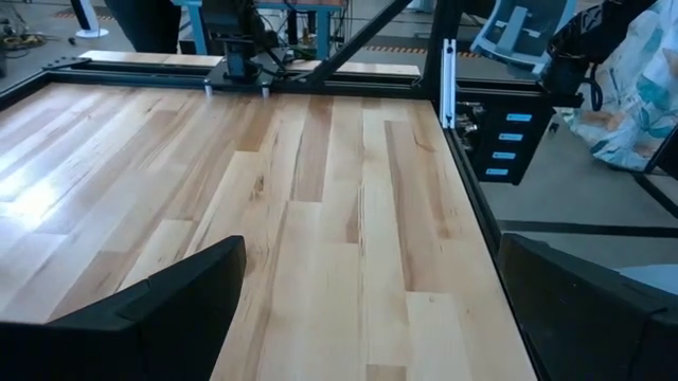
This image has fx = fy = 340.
What's the camera's distance to the point at <512, 147>? Answer: About 70.1 cm.
From the camera's point of view, is the point at <53, 298> or the point at <182, 96> farther away? Answer: The point at <182, 96>.
How far from the camera would you say the point at <447, 152> is? Answer: About 51.6 cm.
Depth reading at the point at <280, 354>? Answer: About 27.5 cm.
What's the depth of the point at <56, 54> in this frame? Answer: About 315.0 cm.
How far away does the point at <623, 264> sit from the point where this was shot? Answer: About 150.3 cm.
